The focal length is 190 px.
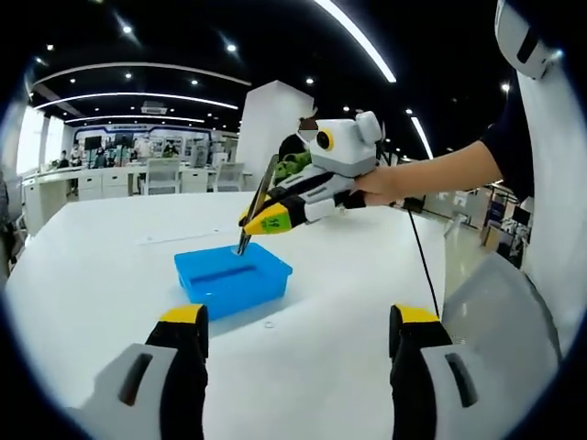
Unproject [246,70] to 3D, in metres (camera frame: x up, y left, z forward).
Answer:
(2.879, 0.975, 2.785)

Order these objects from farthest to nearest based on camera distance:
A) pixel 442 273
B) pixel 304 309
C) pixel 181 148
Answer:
pixel 181 148, pixel 442 273, pixel 304 309

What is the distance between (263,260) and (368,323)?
0.22 meters

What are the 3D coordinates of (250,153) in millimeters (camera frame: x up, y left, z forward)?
(1229, 851, 3338)

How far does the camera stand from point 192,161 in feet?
9.49

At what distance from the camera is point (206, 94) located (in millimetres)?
3726

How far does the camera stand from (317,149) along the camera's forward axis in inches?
9.05

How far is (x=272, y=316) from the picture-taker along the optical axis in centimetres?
25.9

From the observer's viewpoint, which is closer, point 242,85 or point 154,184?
point 154,184

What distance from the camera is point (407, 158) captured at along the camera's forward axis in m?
4.74

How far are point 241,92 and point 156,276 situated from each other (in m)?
4.78

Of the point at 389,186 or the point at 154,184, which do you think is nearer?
the point at 389,186

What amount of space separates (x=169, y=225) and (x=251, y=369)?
0.50m

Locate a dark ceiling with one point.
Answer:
[183, 37]

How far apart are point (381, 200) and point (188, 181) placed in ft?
8.58

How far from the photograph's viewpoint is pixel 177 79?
280.6cm

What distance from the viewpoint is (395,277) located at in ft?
1.38

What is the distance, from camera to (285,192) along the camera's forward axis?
231 mm
